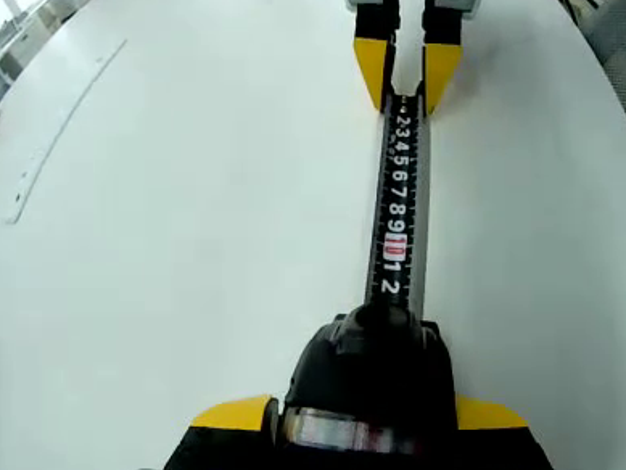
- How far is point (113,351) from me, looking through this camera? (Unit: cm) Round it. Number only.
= 19
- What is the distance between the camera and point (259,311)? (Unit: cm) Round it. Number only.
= 18
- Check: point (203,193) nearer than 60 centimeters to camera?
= Yes.
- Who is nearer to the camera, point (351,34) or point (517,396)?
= point (517,396)
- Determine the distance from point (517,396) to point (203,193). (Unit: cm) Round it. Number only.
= 23
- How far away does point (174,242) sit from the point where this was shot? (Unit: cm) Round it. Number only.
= 21
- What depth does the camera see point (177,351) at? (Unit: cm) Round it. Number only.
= 18
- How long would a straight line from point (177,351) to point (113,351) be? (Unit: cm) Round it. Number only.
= 6
